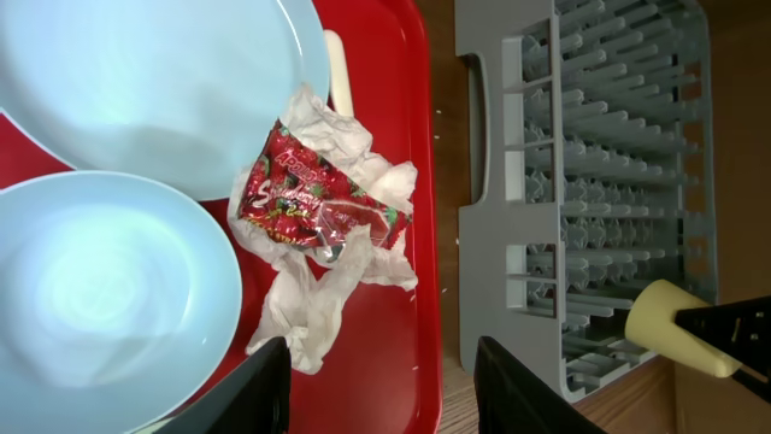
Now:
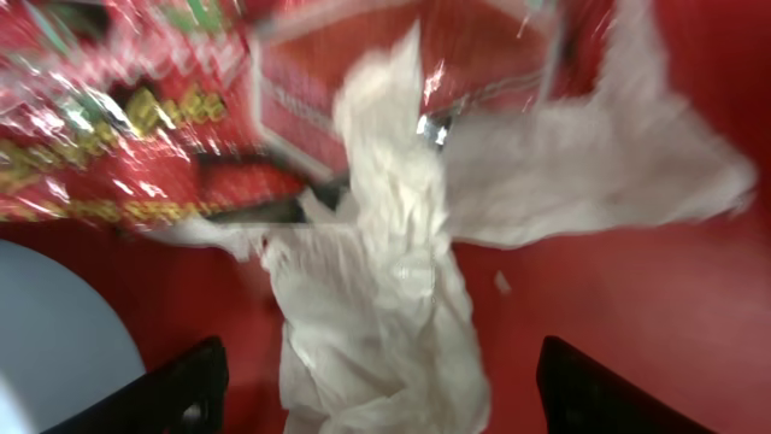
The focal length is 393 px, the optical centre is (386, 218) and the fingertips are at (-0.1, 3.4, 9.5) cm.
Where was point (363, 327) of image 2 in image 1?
[298, 303]
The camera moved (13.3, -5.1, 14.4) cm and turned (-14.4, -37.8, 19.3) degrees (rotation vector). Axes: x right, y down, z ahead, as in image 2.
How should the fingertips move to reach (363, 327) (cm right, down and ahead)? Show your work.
Match in image 1: (298, 303)
Lens distortion: small
With the camera's turn undone = (298, 303) rotated by (14.4, 37.8, -19.3) degrees = (585, 183)
Shift in x = 585 - 363 = 222 px
Pixels from centre = 585 - 386 = 199 px
Depth = (focal length * move right - pixels from centre * move ahead) / shift = (393 * 13.3 - 199 * 14.4) / 222 = (5226.9 - 2865.6) / 222 = 2361.3 / 222 = 10.6 cm
Right of the camera = (x - centre x) * depth / focal length = (363 - 386) * 10.6 / 393 = -0.6 cm
Down from the camera = (y - centre y) * depth / focal length = (327 - 218) * 10.6 / 393 = 2.9 cm
Offset = (right, down, depth) - fingertips = (-0.6, 2.9, 10.6) - (-0.1, 3.4, 9.5) = (-0.5, -0.5, 1.1) cm
Between the fingers? maybe
